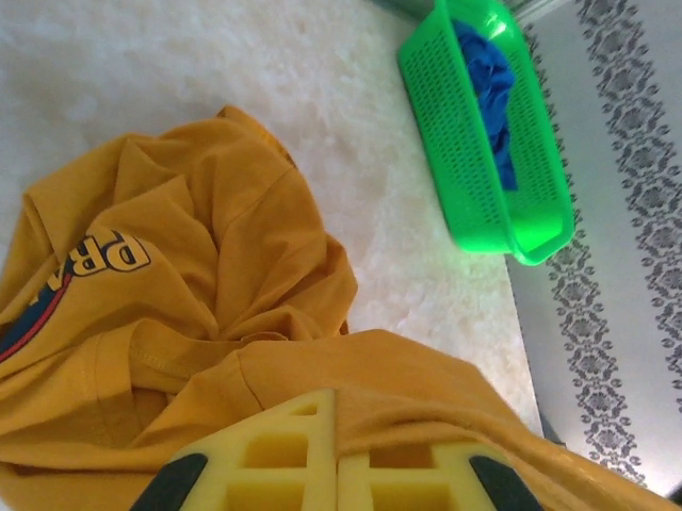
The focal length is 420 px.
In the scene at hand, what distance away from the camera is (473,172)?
515 mm

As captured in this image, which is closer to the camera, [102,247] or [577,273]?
[102,247]

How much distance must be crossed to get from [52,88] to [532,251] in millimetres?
535

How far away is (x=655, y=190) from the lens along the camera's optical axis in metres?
0.59

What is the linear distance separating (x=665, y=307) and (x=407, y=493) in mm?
713

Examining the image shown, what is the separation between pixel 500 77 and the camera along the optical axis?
22.23 inches

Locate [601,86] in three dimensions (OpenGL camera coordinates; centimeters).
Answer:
(40.8, 26.3, -63.2)

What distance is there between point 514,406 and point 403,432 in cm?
63.1

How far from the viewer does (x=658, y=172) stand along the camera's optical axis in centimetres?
59.1

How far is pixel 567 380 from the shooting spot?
2.292 feet

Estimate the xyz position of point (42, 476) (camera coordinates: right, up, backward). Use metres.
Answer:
(-0.149, -0.111, -0.212)

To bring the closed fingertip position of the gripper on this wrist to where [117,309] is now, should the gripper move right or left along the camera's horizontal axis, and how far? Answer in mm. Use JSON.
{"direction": "left", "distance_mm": 124}

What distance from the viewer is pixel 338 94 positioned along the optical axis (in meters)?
0.48

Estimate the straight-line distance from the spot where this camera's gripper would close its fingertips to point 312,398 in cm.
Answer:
1.2

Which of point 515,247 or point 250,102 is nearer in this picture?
point 250,102

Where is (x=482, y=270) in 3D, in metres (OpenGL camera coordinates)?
(0.222, -0.018, -0.628)

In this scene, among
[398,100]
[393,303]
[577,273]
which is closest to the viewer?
[393,303]

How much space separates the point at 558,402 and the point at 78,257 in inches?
29.69

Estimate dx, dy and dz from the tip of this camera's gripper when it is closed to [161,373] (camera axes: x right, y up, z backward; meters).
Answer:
(-0.103, -0.033, -0.153)

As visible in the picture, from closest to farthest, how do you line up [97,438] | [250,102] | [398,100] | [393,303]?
[97,438], [250,102], [393,303], [398,100]

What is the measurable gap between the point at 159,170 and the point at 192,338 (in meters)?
0.12

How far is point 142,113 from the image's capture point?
0.32m

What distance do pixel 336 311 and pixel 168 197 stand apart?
15.0 centimetres

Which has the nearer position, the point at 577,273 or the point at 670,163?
the point at 670,163

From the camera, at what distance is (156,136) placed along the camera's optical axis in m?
0.30

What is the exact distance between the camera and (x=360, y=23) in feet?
1.75

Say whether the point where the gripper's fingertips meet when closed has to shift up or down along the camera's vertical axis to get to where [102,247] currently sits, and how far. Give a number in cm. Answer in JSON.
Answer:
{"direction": "up", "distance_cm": 4.1}
